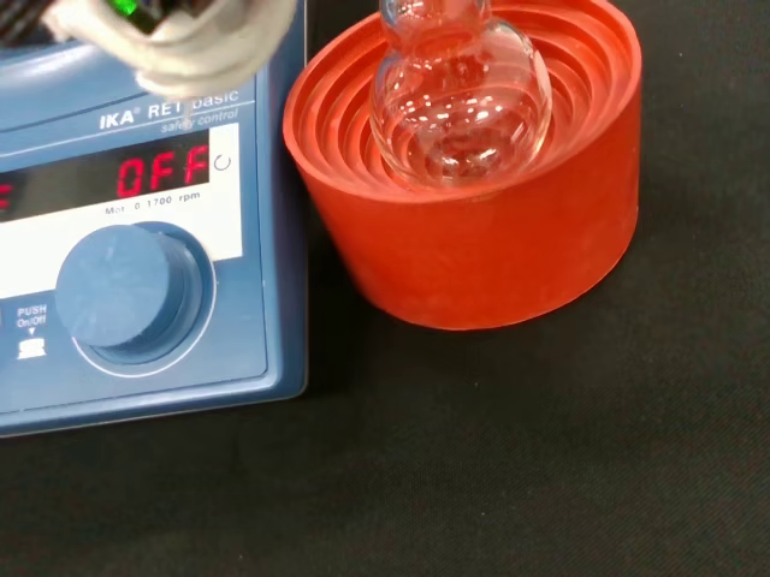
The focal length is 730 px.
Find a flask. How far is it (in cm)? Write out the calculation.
Position in the image: (461, 96)
Edge pixels: (371, 94), (550, 94)
Size in pixels = 550 - 371 = 179 px
True size ≈ 4.7 cm
Depth = focal length · true size / size in pixels = 730 · 4.7 / 179 = 19.2 cm
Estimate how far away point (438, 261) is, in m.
0.181
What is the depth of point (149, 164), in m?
0.202
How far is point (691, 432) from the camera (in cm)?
17.3
